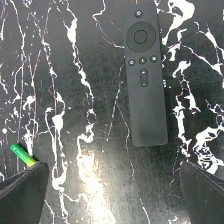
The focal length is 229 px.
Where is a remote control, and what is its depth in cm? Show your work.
Position in the image: (144, 78)
Edge pixels: (127, 76), (161, 73)
Apparent size = √((161 − 127)² + (76 − 73)²) = 34 px
Real size ≈ 3.6 cm
Depth = focal length × real size / apparent size = 229 × 3.6 / 34 = 24.2 cm
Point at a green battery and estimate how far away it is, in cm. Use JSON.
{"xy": [22, 154], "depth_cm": 28.8}
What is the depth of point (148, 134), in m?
0.24
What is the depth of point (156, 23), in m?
0.24
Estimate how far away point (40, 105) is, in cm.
28.7
